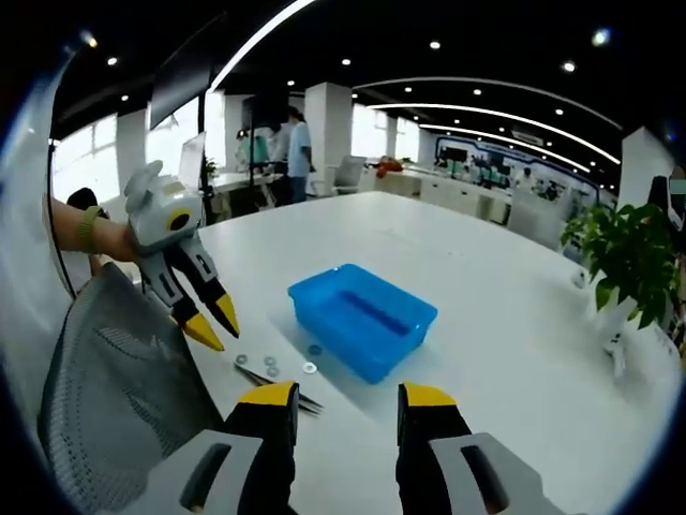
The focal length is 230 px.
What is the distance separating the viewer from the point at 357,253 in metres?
0.52

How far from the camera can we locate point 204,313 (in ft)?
1.03

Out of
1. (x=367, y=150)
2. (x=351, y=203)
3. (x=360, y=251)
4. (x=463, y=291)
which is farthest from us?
(x=367, y=150)

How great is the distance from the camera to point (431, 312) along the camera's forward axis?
0.884 feet

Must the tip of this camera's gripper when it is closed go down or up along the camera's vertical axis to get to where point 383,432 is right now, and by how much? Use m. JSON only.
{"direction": "down", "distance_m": 0.093}

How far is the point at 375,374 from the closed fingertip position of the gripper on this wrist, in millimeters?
105

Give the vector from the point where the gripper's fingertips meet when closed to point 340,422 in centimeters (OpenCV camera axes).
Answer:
(-1.0, 8.5, 6.7)

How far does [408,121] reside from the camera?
527.1 centimetres

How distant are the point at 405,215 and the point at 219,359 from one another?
806 mm

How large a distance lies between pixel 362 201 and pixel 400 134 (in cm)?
577.0

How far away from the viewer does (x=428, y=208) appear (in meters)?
1.00

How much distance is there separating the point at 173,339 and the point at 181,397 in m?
0.10

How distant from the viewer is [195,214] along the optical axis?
185 millimetres

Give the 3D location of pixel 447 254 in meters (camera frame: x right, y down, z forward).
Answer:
(0.263, -0.053, 0.547)

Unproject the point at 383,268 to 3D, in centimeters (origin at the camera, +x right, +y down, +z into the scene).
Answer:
(7.7, -1.3, 46.6)

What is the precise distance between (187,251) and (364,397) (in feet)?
0.81

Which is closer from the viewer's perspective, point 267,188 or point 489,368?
point 489,368

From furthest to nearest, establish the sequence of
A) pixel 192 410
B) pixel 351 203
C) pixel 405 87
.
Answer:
pixel 405 87 > pixel 351 203 > pixel 192 410

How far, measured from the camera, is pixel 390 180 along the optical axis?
286.6cm

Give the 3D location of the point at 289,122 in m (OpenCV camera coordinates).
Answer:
(-0.587, -1.597, 1.943)

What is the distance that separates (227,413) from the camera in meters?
0.18

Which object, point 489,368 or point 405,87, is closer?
point 489,368

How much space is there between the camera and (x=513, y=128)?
3.25 meters

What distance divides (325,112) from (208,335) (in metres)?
4.10

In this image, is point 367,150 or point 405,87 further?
point 367,150

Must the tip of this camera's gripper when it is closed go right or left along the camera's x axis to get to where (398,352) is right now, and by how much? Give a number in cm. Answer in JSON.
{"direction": "right", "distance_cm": 4.9}

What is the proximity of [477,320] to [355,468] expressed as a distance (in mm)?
295
